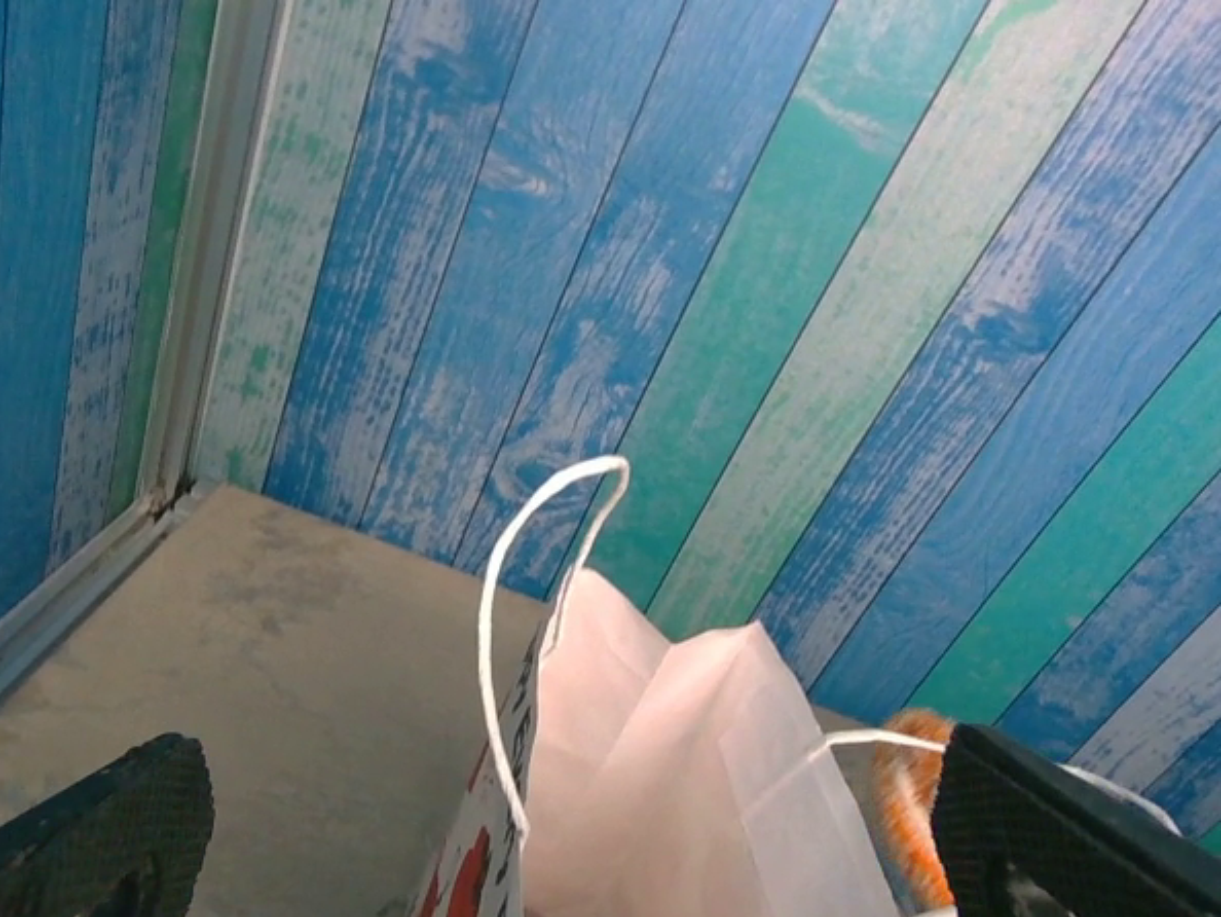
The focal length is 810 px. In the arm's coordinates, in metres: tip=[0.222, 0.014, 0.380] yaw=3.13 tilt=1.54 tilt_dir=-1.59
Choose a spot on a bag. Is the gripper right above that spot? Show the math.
Bag: at (689, 844)
Going straight down, the gripper lands: below the picture
Offset right in the picture ~ 0.136 m
Offset up in the picture ~ 0.171 m
Picture right, in the arm's axes = (cos(yaw), sin(yaw)) = (cos(3.13), sin(3.13)) = (-1.000, 0.012)
Picture up, in the arm's axes = (-sin(yaw), cos(yaw)) = (-0.012, -1.000)
Move = offset right * picture right + offset up * picture up = 0.136 * (-1.000, 0.012) + 0.171 * (-0.012, -1.000) = (-0.138, -0.169) m
Target = tip + move = (0.222, 0.014) + (-0.138, -0.169) = (0.084, -0.155) m
Distance to move = sqrt((-0.138)**2 + (-0.169)**2) = 0.218 m
Lined up (within 0.02 m)? 0.218 >= 0.02, so no
